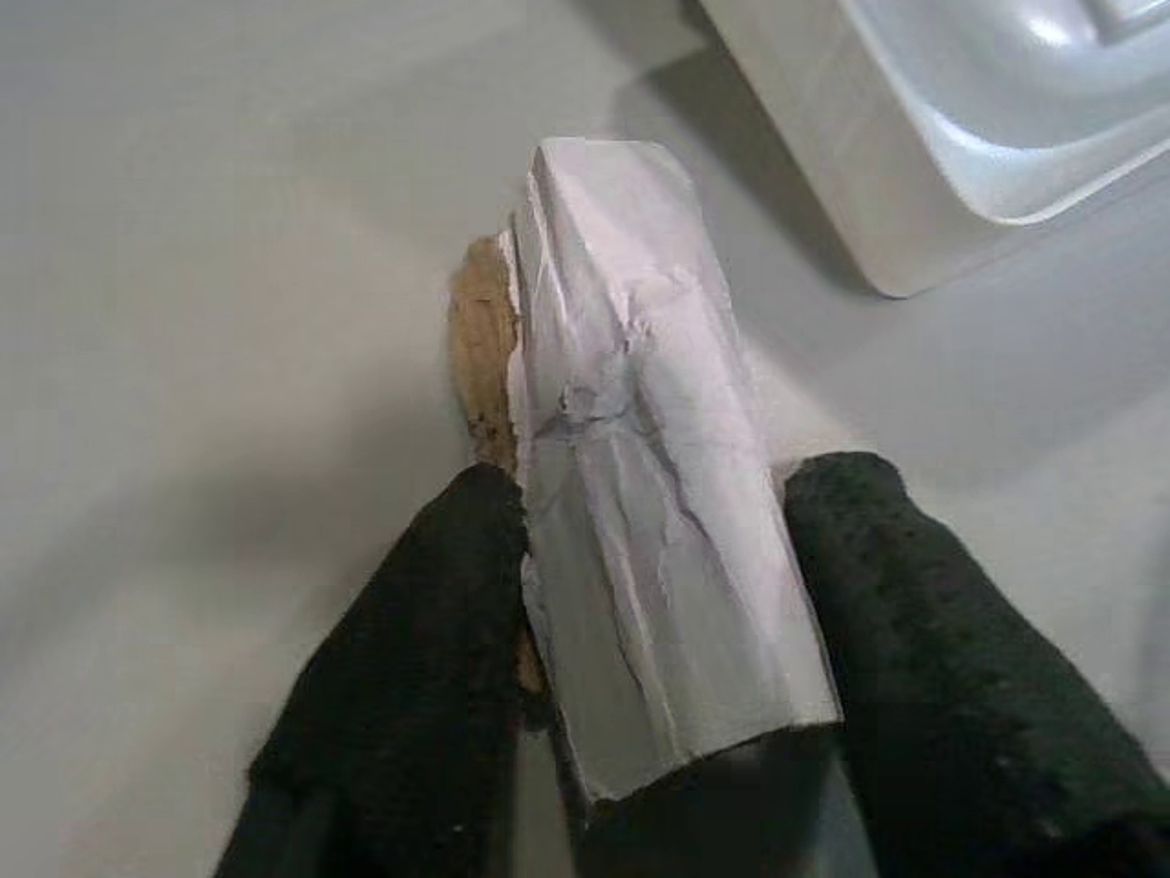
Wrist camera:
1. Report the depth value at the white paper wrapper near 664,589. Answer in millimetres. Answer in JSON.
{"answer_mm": 76}
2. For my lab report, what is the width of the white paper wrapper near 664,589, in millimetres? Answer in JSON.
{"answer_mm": 31}
